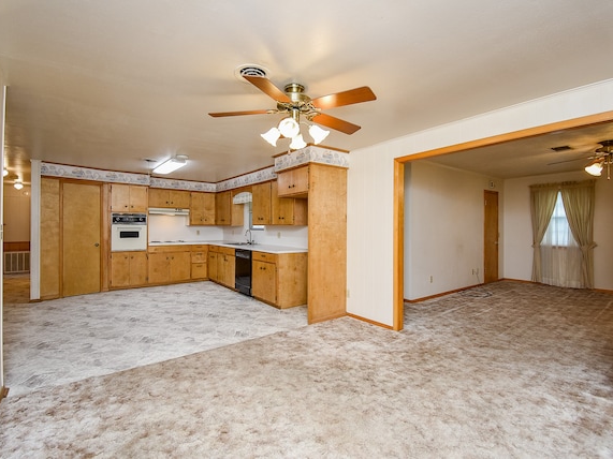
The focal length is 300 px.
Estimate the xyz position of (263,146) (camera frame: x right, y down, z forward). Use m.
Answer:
(-0.59, -1.13, 4.11)

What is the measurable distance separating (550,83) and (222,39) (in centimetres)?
240

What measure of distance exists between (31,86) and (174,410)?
108 inches

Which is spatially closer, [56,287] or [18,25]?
[18,25]

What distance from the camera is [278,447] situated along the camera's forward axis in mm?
1773

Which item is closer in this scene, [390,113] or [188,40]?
[188,40]

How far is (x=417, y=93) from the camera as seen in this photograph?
2476 mm

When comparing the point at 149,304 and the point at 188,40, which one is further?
the point at 149,304

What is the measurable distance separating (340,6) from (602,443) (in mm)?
2910

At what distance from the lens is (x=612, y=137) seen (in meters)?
3.90

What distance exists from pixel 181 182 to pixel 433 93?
19.5 feet

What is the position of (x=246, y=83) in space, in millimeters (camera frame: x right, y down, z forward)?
(-457, -1109, 2290)

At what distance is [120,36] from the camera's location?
1.75 m

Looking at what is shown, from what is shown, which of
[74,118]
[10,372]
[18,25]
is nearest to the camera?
[18,25]

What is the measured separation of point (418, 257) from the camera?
5.30 meters

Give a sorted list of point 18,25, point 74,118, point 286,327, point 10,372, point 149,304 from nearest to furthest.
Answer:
point 18,25, point 10,372, point 74,118, point 286,327, point 149,304

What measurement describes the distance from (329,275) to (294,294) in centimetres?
89

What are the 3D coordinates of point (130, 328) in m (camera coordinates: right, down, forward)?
(-2.23, 1.26, 3.81)

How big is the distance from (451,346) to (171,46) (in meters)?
3.69

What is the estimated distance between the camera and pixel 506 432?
192 cm

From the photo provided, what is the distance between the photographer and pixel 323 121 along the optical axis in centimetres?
237

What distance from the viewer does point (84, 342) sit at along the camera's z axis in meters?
3.35

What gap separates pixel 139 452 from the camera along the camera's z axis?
172 cm
